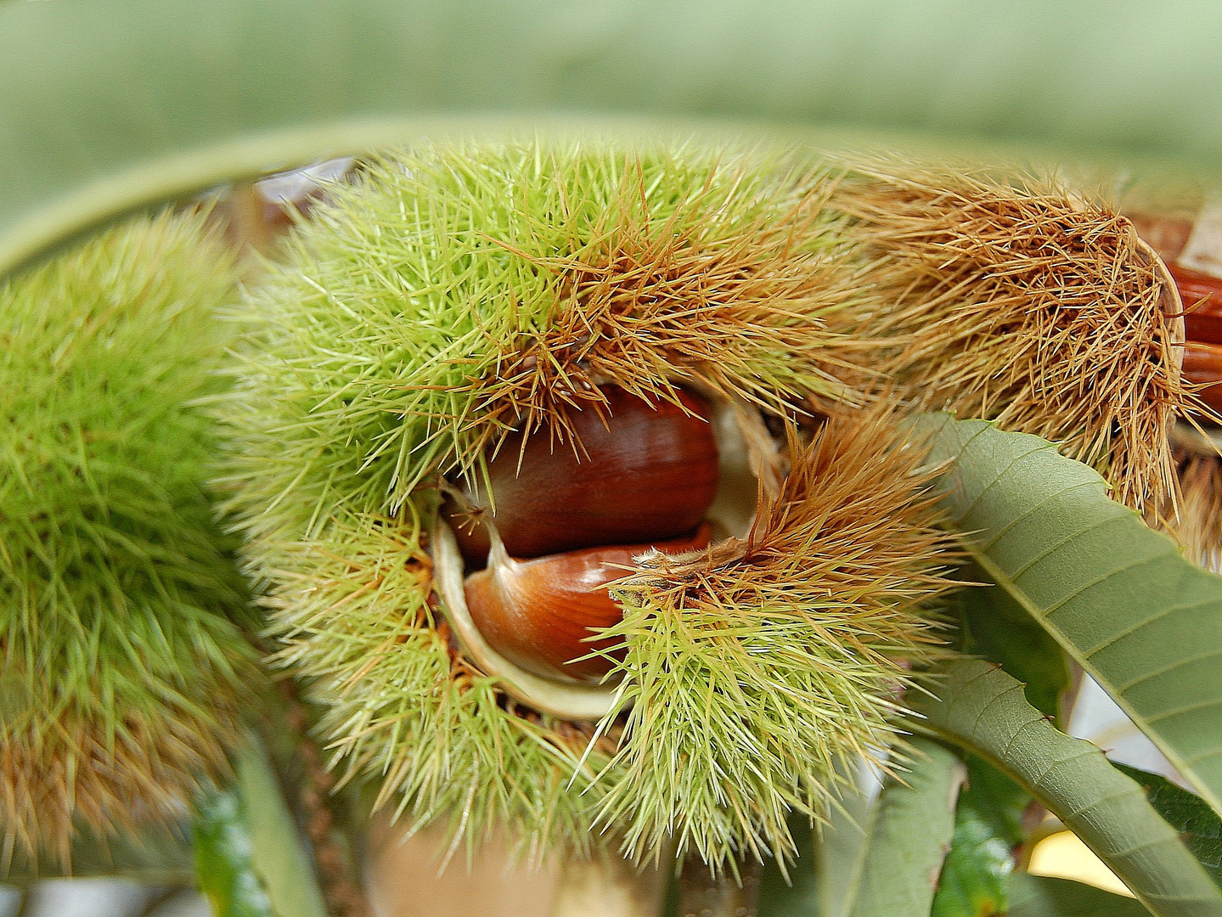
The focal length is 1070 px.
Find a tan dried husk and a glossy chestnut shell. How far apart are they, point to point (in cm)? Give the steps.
Tan dried husk: at (1026, 317), depth ~ 11.1 cm
Glossy chestnut shell: at (598, 481), depth ~ 11.4 cm
Offset in the image plane ~ 4.7 cm
Depth offset = 11.4 - 11.1 = 0.3 cm
Straight-line distance = sqrt(offset in the image plane**2 + depth offset**2) = sqrt(4.7**2 + 0.3**2) = 4.7 cm
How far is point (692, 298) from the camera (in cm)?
11.0
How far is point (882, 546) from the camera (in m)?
0.112
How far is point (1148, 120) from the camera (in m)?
0.048
